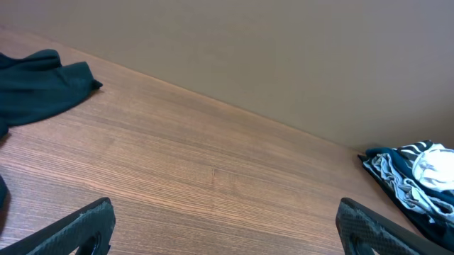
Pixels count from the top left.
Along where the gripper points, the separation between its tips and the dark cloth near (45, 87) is 11 in.
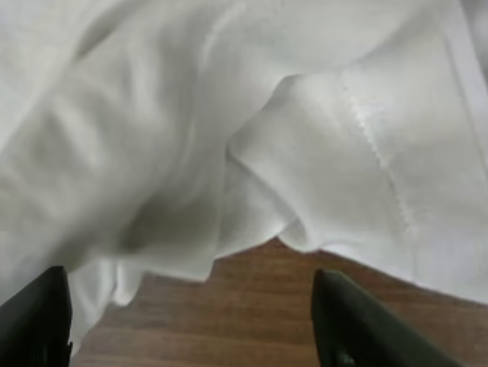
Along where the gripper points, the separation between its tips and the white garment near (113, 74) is 2 in.
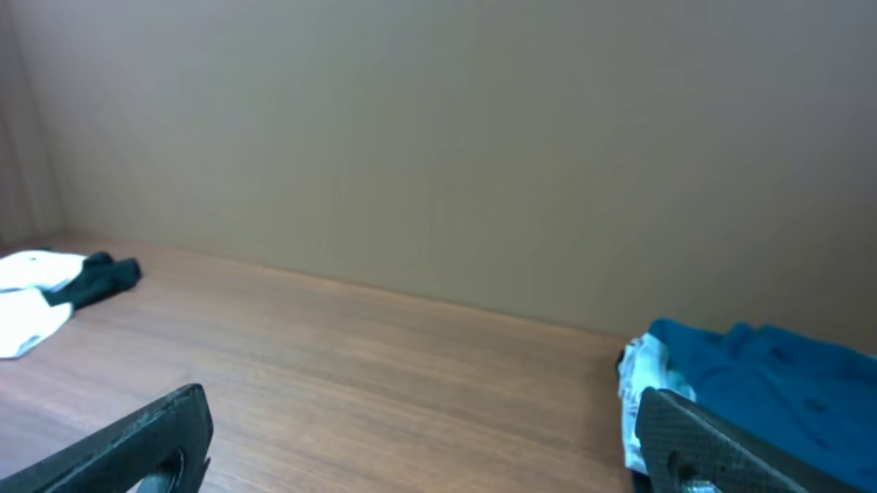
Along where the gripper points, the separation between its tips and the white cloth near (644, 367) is 11 in.
